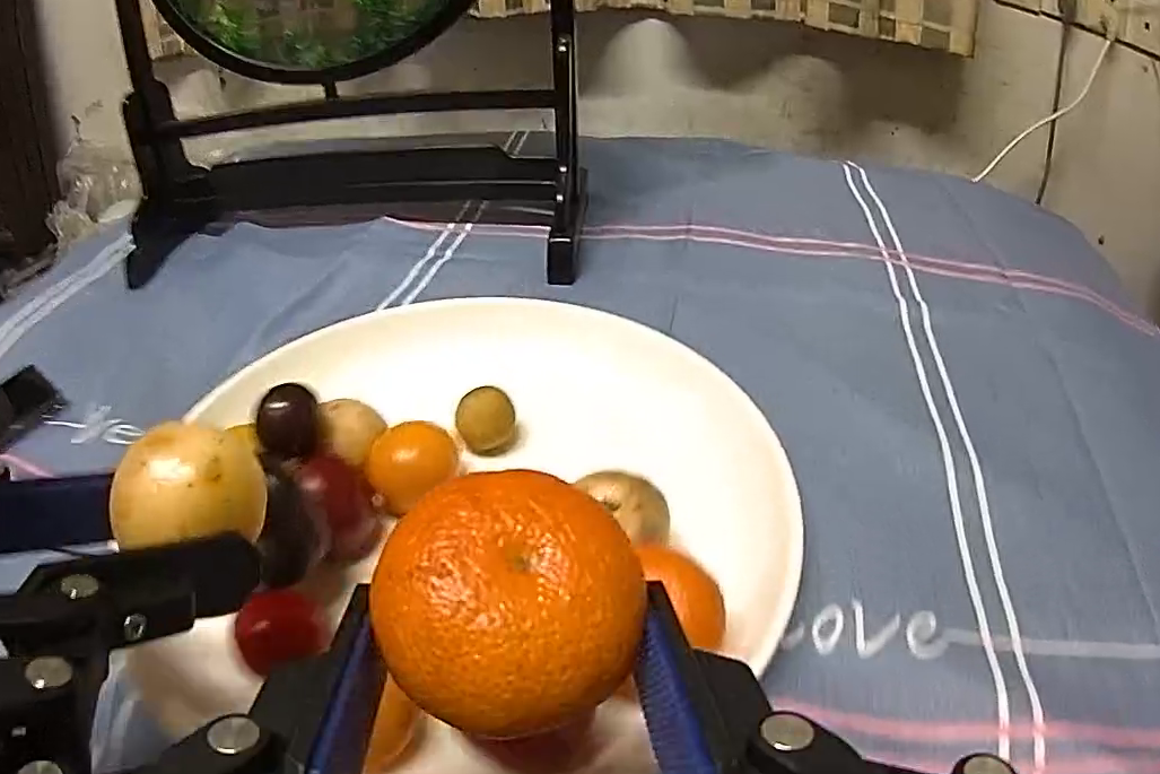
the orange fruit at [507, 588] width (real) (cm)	4.2
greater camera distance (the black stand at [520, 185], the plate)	black stand
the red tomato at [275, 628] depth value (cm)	20.4
